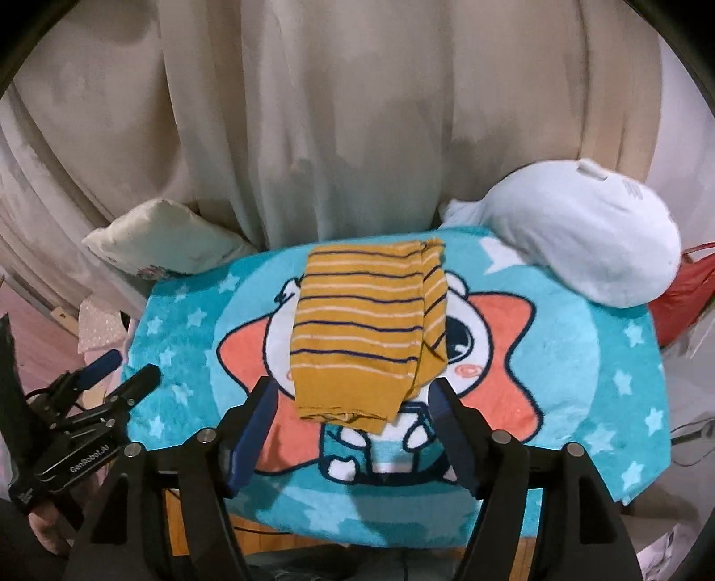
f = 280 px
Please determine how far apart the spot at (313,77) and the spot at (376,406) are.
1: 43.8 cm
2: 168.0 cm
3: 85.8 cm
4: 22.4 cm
1
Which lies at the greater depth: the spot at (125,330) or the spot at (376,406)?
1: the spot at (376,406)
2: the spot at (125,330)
2
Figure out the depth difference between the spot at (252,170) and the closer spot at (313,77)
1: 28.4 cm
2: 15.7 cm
2
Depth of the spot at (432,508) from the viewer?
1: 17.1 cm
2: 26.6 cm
2
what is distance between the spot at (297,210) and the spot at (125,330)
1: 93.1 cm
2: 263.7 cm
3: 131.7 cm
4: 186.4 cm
1
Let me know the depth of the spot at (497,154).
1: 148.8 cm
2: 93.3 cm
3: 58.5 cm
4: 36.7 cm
4
